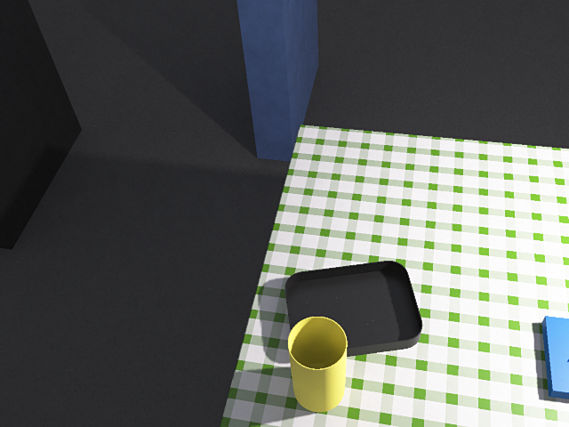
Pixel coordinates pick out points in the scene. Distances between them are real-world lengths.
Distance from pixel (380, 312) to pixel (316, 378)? 9.3 in
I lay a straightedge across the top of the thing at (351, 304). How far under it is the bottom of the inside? 1.1 in
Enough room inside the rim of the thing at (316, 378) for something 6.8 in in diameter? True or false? false
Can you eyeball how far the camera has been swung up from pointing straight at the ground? 40 degrees
